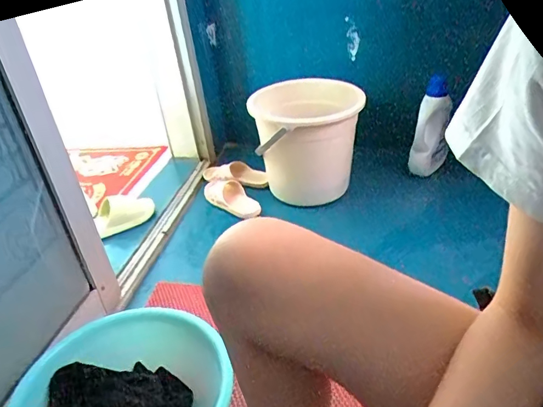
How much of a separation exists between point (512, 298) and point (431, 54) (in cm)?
97.9

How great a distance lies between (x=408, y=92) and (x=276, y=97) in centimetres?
36.5

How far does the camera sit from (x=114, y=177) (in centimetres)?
136.0

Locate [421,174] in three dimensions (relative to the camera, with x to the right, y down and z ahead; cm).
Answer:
(43.9, -8.6, 127.3)

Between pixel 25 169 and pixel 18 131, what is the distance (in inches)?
2.53

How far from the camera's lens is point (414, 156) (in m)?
1.252

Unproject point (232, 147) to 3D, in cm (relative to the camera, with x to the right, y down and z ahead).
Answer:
(-13.3, -19.1, 148.1)

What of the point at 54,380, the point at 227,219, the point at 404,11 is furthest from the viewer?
the point at 227,219

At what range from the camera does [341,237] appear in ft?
4.133

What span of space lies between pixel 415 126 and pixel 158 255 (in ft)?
2.604

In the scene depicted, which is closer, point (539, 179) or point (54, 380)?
point (539, 179)

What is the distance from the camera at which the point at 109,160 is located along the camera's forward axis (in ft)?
5.030

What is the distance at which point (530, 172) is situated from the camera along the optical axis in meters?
0.284

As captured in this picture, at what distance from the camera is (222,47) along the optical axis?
1.083 metres

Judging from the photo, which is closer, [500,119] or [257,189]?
[500,119]

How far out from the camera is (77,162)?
148.0cm

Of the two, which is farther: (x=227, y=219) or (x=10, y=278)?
(x=227, y=219)

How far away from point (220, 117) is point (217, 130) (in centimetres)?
5.0

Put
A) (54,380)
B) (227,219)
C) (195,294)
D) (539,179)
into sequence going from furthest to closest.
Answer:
1. (227,219)
2. (195,294)
3. (54,380)
4. (539,179)

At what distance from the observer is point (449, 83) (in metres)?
1.210

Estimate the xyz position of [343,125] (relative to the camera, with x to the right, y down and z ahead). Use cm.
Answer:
(18.1, -19.5, 109.2)

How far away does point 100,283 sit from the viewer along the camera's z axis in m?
0.909

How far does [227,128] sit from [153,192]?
31.8cm
